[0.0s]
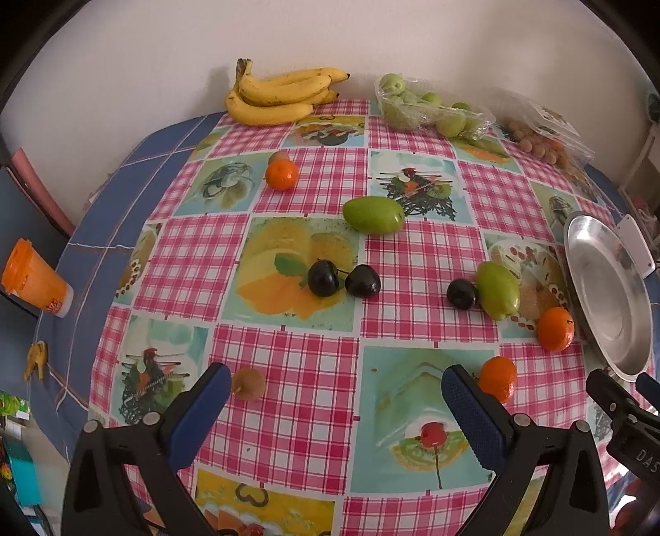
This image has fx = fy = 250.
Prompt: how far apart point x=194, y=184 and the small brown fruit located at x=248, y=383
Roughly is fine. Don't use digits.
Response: Twenty-nine centimetres

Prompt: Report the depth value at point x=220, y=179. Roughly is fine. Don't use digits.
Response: Twenty-nine centimetres

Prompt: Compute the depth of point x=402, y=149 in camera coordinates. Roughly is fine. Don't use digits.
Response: Twenty-nine centimetres

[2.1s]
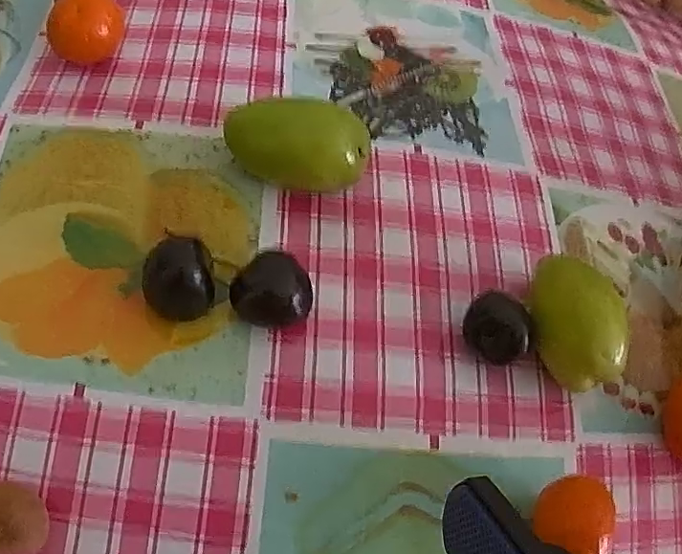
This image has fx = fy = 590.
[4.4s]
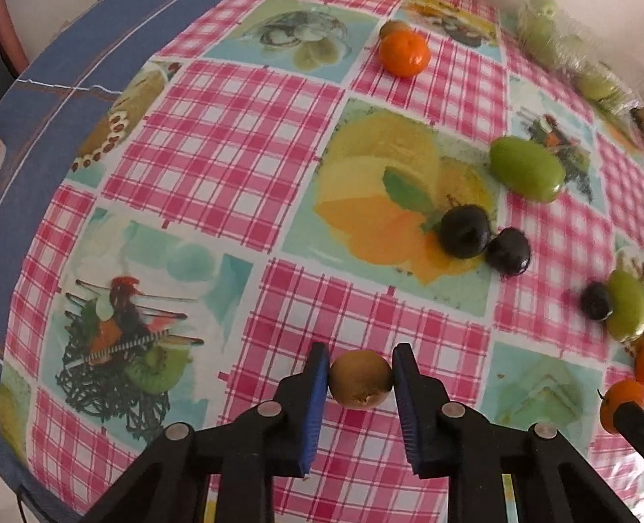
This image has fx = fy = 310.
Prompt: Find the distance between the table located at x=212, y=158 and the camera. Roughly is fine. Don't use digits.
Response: Sixteen centimetres

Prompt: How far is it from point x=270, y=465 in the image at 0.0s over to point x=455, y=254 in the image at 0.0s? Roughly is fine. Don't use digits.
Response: Twenty-four centimetres

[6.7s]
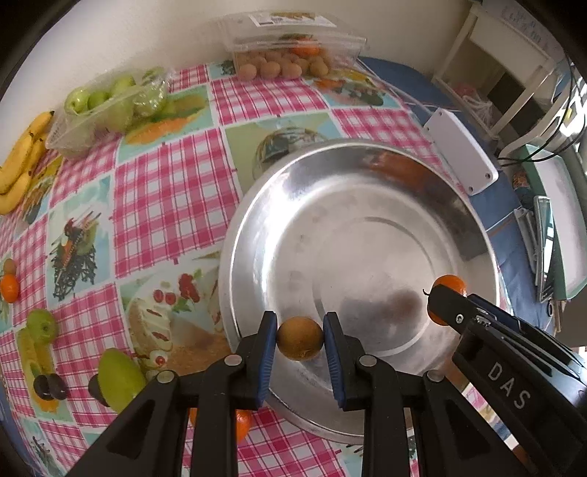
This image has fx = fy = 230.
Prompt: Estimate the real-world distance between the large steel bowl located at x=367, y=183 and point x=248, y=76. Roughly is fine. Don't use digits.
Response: Twenty-one centimetres

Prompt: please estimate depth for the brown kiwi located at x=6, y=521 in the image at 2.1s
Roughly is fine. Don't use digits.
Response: Thirteen centimetres

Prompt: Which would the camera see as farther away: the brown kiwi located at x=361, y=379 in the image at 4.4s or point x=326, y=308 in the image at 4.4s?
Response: Point x=326, y=308 in the image at 4.4s

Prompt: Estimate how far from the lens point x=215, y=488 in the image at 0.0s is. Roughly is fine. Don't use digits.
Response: Fourteen centimetres

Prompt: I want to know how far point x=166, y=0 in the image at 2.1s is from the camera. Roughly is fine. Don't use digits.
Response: Twenty-eight centimetres

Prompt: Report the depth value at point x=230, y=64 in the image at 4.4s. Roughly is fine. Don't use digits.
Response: Nineteen centimetres

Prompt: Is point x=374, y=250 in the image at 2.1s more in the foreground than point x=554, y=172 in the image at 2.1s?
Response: Yes

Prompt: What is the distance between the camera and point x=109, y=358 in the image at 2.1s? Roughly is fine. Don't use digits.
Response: Nineteen centimetres

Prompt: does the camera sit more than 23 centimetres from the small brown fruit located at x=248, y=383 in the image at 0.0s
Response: No

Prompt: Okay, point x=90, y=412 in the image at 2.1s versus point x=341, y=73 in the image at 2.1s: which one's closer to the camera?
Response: Point x=90, y=412 in the image at 2.1s

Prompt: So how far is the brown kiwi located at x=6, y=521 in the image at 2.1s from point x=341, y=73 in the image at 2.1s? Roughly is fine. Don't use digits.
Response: Twenty-four centimetres

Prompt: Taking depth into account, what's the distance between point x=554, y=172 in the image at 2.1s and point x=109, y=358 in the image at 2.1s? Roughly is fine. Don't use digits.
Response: Twenty-two centimetres

